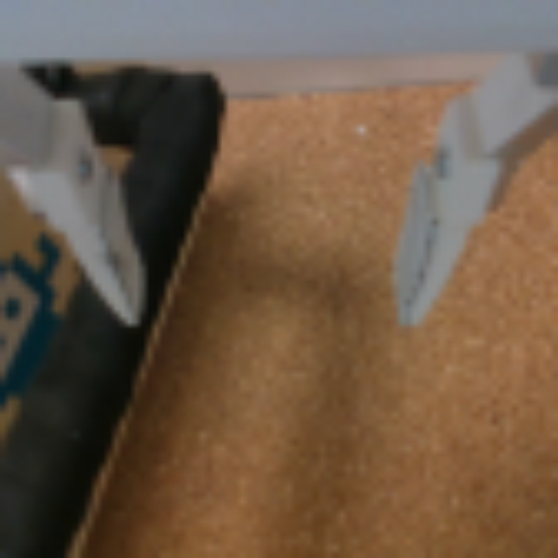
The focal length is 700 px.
Prompt: Tell me the distance from the viewpoint to the handle at column 149, row 149. [metres] Roughly is fine.
Response: approx. 0.25 meters

Prompt: Quick one: depth of the point at column 455, row 514? [metres] Roughly is fine.
Response: approx. 0.31 meters

Prompt: The point at column 481, row 355 or the point at column 288, row 209, farther from camera?
Response: the point at column 288, row 209

Prompt: Tell me the distance from the viewpoint to the point at column 428, row 381. [metres] Roughly is fine.
Response: approx. 0.35 meters

